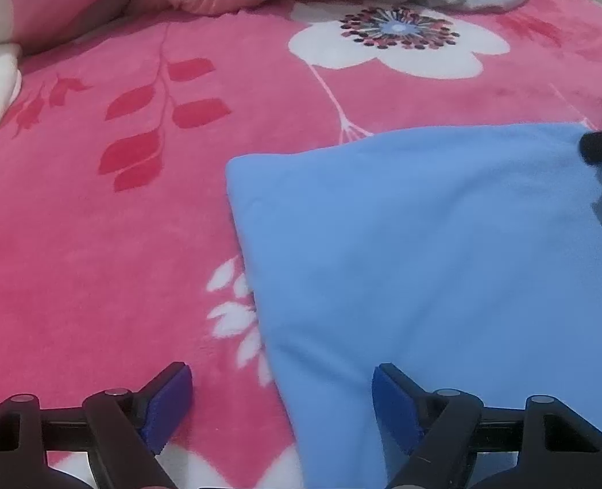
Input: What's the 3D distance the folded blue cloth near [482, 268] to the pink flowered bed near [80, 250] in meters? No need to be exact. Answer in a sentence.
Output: As the crow flies, the folded blue cloth near [482, 268] to the pink flowered bed near [80, 250] is 0.20 metres.
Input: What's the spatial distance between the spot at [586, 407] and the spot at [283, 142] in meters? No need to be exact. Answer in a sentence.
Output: The segment joining the spot at [586, 407] and the spot at [283, 142] has a length of 0.23 metres.
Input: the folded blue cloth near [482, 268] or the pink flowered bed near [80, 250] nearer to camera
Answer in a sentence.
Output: Between the folded blue cloth near [482, 268] and the pink flowered bed near [80, 250], the one that comes first in depth is the folded blue cloth.
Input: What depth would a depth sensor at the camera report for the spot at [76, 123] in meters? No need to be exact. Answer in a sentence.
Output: From the lens, the spot at [76, 123] is about 0.33 metres away.
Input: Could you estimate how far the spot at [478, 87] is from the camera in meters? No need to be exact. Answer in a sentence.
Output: The spot at [478, 87] has a depth from the camera of 0.32 metres.
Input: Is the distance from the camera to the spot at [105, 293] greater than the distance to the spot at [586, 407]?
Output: yes
